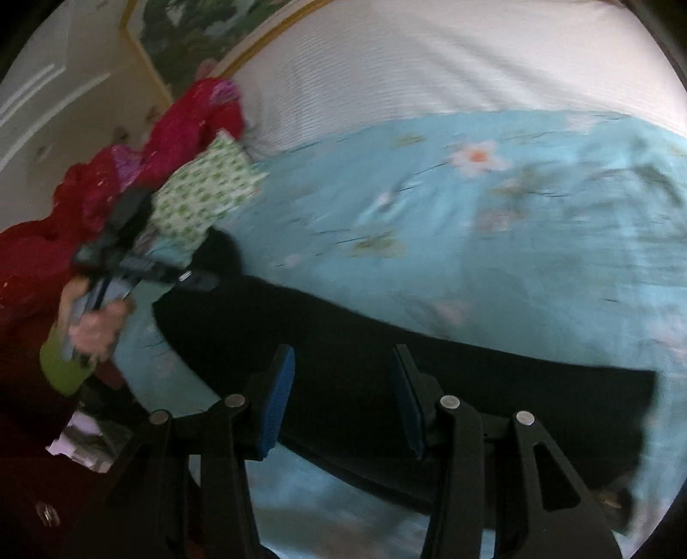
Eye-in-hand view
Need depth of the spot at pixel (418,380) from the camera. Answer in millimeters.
It's about 91 millimeters away.
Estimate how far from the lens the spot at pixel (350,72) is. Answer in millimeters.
I'd say 449 millimeters.
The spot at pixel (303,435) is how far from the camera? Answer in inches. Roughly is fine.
Depth: 7 inches.
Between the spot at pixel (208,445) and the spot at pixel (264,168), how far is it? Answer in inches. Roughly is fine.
Straight line: 33 inches.
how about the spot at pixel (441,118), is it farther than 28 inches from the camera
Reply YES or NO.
NO
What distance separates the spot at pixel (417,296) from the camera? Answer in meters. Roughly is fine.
That's 0.25 meters.
